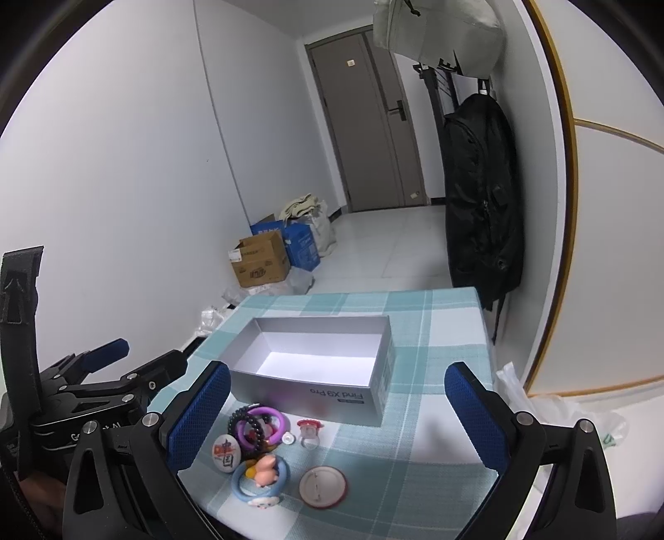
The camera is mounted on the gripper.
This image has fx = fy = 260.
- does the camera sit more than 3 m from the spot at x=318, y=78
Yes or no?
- No
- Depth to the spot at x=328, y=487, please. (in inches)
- 6.5 in
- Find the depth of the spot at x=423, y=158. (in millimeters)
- 2110 mm
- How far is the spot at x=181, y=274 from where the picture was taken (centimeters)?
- 103.8 cm
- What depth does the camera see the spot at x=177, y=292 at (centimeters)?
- 101.7 cm
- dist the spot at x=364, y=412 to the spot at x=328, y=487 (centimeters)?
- 7.6 cm
